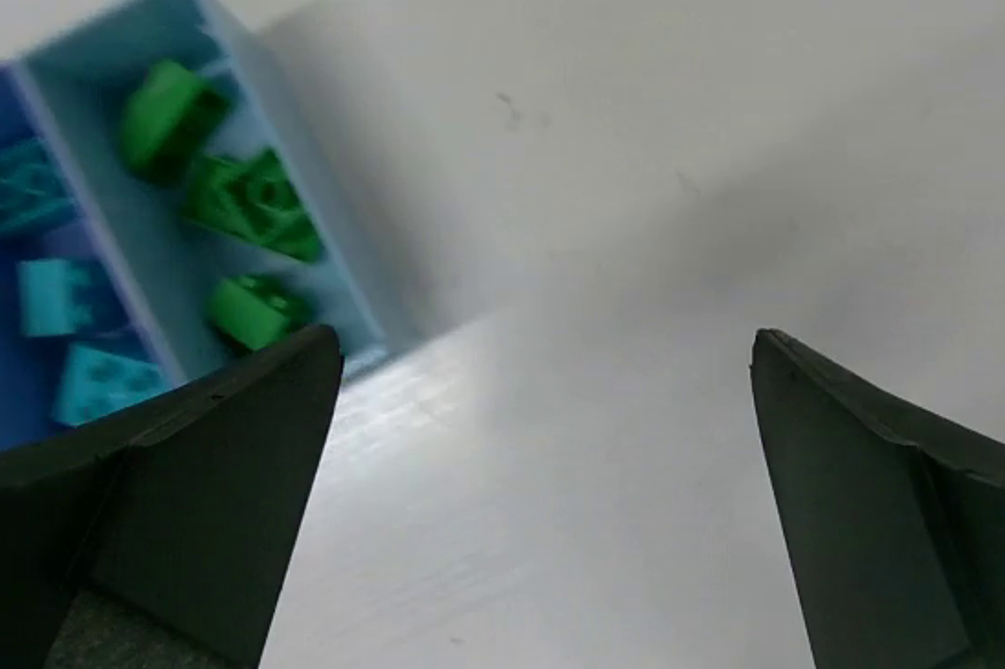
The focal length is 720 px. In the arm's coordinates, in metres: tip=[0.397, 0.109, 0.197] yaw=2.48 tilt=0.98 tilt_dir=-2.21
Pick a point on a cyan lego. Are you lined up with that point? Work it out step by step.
Cyan lego: pixel (66, 296)
Where the gripper would land if lowered vertically: (571, 339)
Offset right in the picture: about -0.207 m
Offset up in the picture: about 0.017 m
Picture right, in the arm's axes = (cos(yaw), sin(yaw)) = (cos(2.48), sin(2.48)) = (-0.789, 0.614)
Picture up, in the arm's axes = (-sin(yaw), cos(yaw)) = (-0.614, -0.789)
Move = offset right * picture right + offset up * picture up = -0.207 * (-0.789, 0.614) + 0.017 * (-0.614, -0.789) = (0.153, -0.141) m
New position = tip + move = (0.397, 0.109) + (0.153, -0.141) = (0.550, -0.032) m
Distance to move = sqrt(0.153^2 + (-0.141)^2) = 0.208 m
Lined up (within 0.02 m)? 0.208 >= 0.02, so no
